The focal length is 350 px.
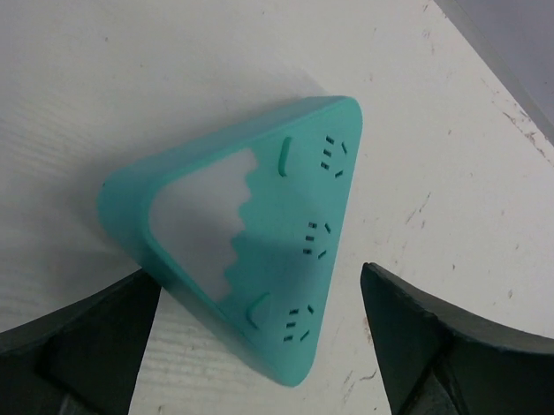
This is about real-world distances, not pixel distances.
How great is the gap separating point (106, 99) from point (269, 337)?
0.13 m

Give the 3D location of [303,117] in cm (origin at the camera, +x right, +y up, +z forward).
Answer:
(1.2, 4.1, 15.6)

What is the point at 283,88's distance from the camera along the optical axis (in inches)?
7.59

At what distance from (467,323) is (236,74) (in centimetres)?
15.3

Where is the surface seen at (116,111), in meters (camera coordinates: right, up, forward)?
(-0.071, 0.043, 0.153)

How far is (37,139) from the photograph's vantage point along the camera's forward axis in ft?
0.46

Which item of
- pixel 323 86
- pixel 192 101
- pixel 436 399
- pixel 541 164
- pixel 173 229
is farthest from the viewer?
pixel 541 164

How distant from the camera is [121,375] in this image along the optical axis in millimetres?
108

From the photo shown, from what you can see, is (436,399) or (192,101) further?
(192,101)

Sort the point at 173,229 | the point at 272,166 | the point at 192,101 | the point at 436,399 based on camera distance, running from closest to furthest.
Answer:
the point at 436,399 → the point at 173,229 → the point at 272,166 → the point at 192,101

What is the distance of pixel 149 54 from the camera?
0.16m

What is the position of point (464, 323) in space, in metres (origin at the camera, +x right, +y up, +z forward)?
(0.045, -0.028, 0.081)

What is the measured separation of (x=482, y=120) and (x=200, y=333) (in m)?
0.28

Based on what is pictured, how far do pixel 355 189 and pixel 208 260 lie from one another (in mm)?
124

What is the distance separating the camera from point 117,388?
10.6 cm

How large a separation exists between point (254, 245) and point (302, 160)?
45 millimetres

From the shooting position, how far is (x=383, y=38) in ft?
0.74

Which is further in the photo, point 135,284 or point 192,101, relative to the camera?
point 192,101

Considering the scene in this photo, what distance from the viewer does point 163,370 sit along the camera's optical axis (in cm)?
16.9

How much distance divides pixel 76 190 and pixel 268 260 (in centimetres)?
8.8

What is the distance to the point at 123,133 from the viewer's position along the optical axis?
0.510ft

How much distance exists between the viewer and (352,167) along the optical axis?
181 mm

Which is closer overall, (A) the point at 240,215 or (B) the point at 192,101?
(A) the point at 240,215
